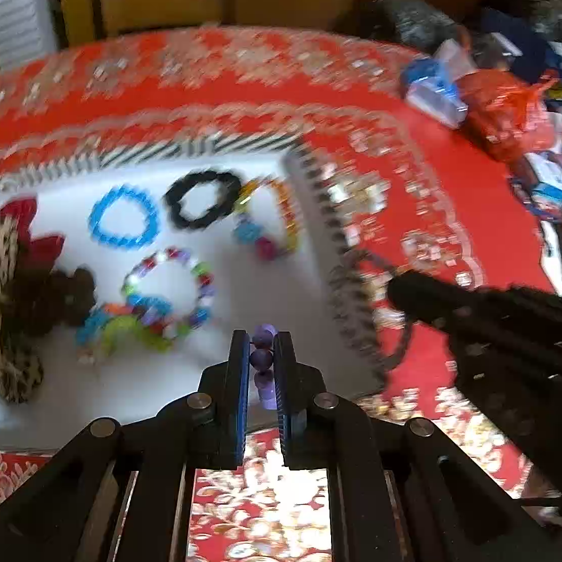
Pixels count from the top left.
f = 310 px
**Question:** Does a rightward nudge carry the orange plastic bag at <505, 109> away from the centre or toward the centre of the image?
**Answer:** away from the centre

**Question:** If this photo were printed on thin paper and viewed from the back against a light, which side would the orange plastic bag at <505, 109> be on, right or left?
**Answer:** left

